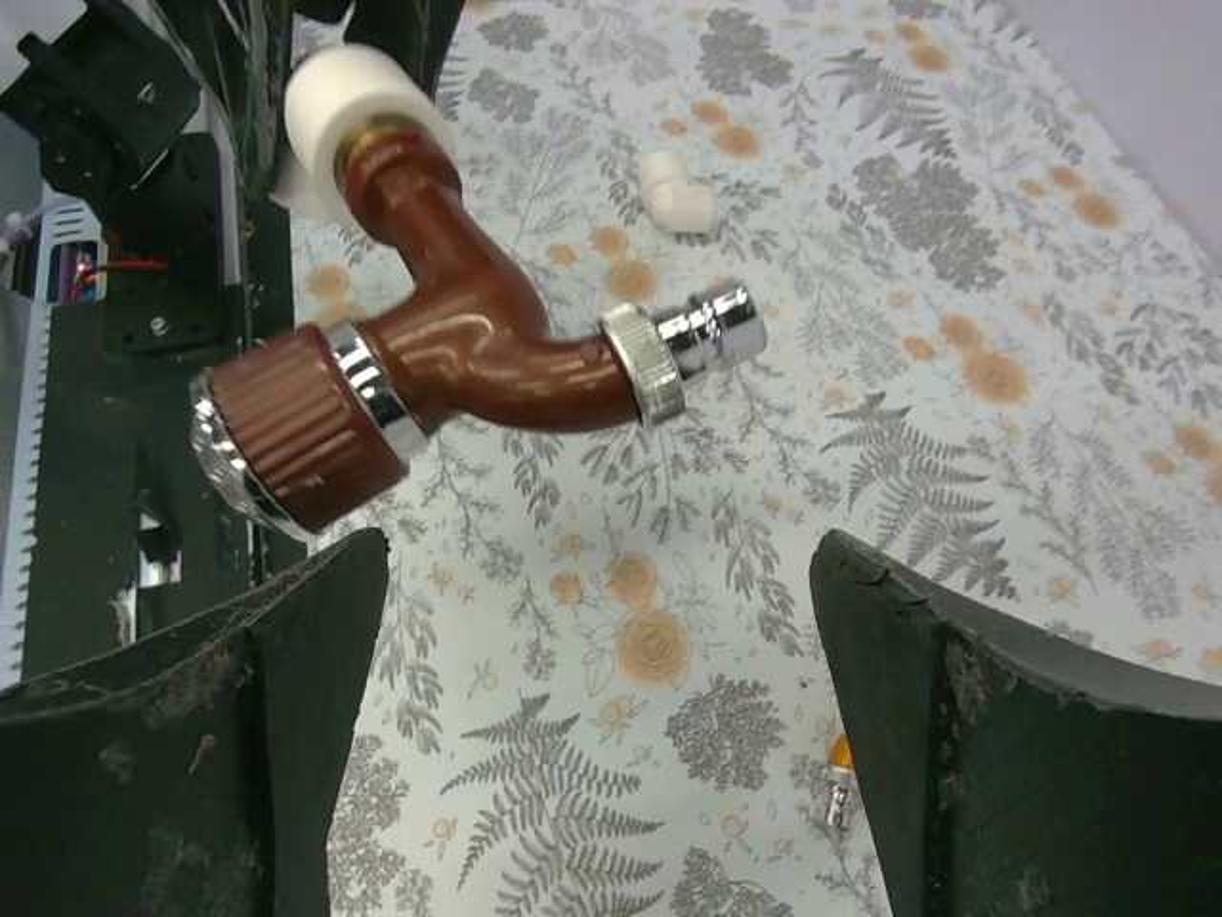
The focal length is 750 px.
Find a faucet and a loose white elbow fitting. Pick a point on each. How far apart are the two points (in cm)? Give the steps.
Faucet: at (480, 354), depth ≈ 14.2 cm
Loose white elbow fitting: at (669, 191), depth ≈ 53.6 cm
Difference across the image ≈ 18.6 cm
Depth difference = 53.6 − 14.2 = 39.4 cm
Total distance = √(difference across the image² + depth difference²) = √(18.6² + 39.4²) = 43.6 cm
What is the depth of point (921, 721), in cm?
9.9
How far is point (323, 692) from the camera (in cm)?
11.6
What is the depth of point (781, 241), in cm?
56.6
